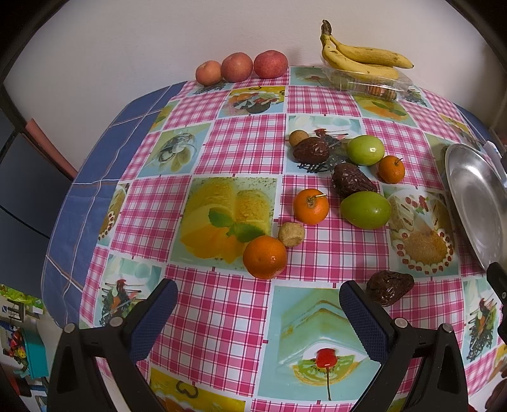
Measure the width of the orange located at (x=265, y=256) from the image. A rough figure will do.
0.04 meters
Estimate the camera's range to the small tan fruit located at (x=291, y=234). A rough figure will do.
0.18 meters
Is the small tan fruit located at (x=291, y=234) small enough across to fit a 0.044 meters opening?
Yes
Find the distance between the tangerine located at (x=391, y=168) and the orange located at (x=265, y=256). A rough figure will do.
0.18 meters
